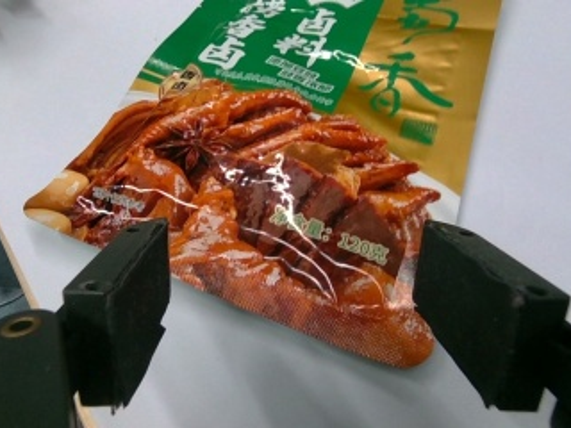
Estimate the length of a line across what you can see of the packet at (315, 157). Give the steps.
Physical size ≈ 15.9 cm
Edges: (111, 118), (462, 186)
Size in pixels = √((462 − 111)² + (186 − 118)²) = 358 px
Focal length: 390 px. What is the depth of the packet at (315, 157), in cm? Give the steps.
Depth = focal length × physical size / size in pixels = 390 × 15.9 / 358 = 17.3 cm
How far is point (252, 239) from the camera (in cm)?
13.9
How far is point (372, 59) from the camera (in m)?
0.19
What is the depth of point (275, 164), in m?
0.15
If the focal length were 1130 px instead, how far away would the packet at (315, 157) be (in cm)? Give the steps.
Depth = focal length × physical size / size in pixels = 1130 × 15.9 / 358 = 50.2 cm
